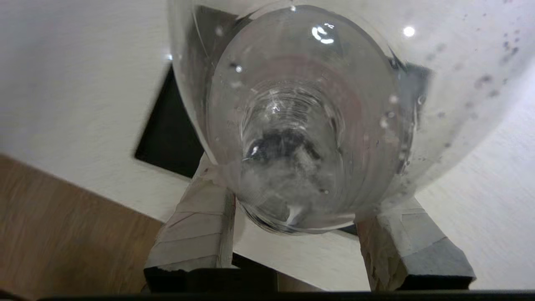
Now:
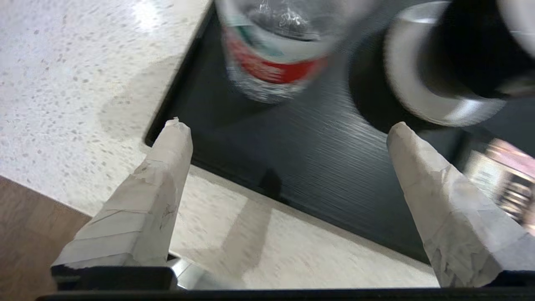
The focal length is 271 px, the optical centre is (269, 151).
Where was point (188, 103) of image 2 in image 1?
[156, 140]
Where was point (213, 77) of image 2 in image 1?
[168, 125]
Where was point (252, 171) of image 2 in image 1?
[190, 173]
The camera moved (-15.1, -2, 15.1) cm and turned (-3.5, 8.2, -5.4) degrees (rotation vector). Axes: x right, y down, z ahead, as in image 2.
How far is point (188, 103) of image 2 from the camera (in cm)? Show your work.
Match in image 1: (156, 140)
Lens distortion: small
With the camera's turn undone = (156, 140) rotated by (3.5, -8.2, 5.4) degrees = (109, 109)
Parallax in x = 109 − 188 = -79 px
Pixels from centre = 109 − 269 = -160 px
Depth = (focal length × move right − pixels from centre × move ahead) / parallax = (271 × (-15.1) − (-160) × 15.1) / (-79) = (-4092.1 − (-2416)) / (-79) = -1676.1 / (-79) = 21.2 cm
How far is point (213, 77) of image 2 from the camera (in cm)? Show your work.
Match in image 1: (168, 125)
Lens distortion: small
With the camera's turn undone = (168, 125) rotated by (3.5, -8.2, 5.4) degrees = (124, 94)
Parallax in x = 124 − 213 = -89 px
Pixels from centre = 124 − 269 = -145 px
Depth = (focal length × move right − pixels from centre × move ahead) / parallax = (271 × (-15.1) − (-145) × 15.1) / (-89) = (-4092.1 − (-2189.5)) / (-89) = -1902.6 / (-89) = 21.4 cm
